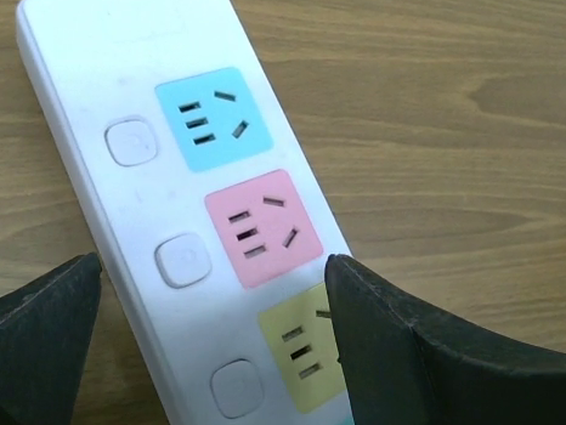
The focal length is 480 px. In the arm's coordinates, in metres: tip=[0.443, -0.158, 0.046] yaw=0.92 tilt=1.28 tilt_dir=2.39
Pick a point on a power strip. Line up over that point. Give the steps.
Power strip: pixel (213, 226)
Where the gripper would land: (213, 263)
Offset right in the picture: about 0.000 m
Offset up in the picture: about 0.012 m
Picture right, in the arm's axes = (cos(yaw), sin(yaw)) = (cos(0.92), sin(0.92)) = (0.606, 0.796)
Picture up, in the arm's axes = (-sin(yaw), cos(yaw)) = (-0.796, 0.606)
Move = offset right * picture right + offset up * picture up = 0.000 * (0.606, 0.796) + 0.012 * (-0.796, 0.606) = (-0.010, 0.007) m
Target = tip + move = (0.443, -0.158) + (-0.010, 0.007) = (0.433, -0.151) m
Length of the move = sqrt((-0.010)^2 + 0.007^2) = 0.012 m
Lined up to begin with (within 0.02 m)? 0.012 < 0.02, so yes
